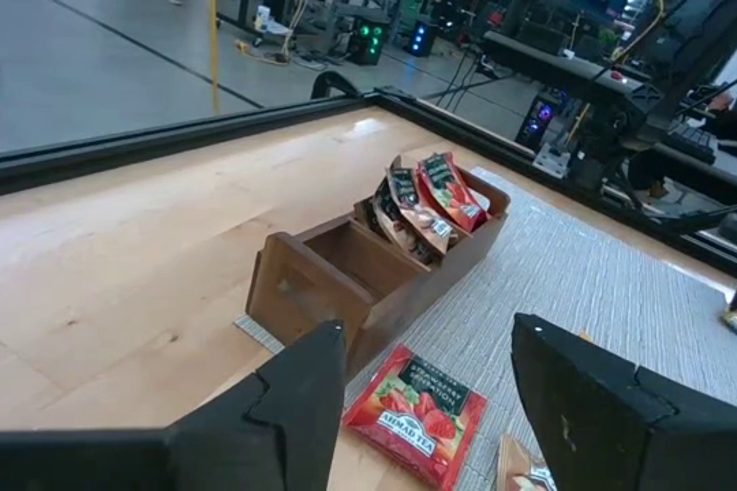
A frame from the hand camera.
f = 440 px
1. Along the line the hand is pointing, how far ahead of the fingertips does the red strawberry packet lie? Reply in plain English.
11.0 cm ahead.
